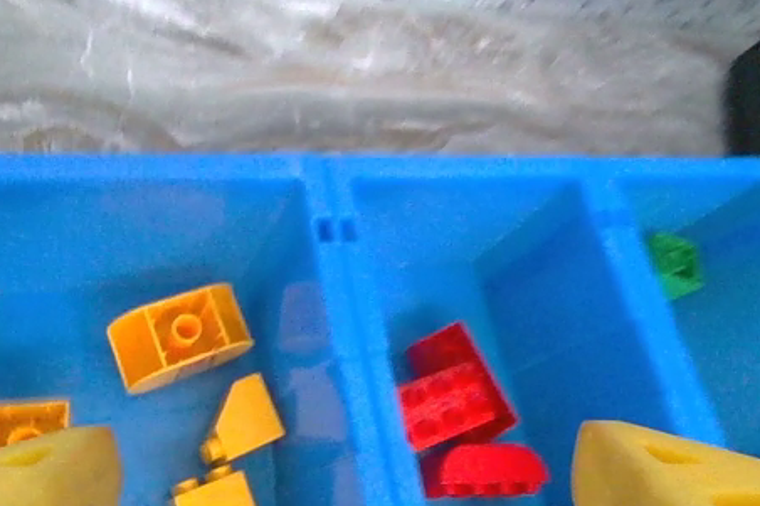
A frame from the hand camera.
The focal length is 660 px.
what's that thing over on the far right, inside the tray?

it's a small green toy block.

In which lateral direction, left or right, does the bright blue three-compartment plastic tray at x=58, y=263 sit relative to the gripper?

Left

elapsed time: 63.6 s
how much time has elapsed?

63.6 seconds have elapsed.

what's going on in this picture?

a gripper's yellow fingertips are over a blue divided tray holding yellow, red and green toy bricks, with a shiny grey surface behind it.

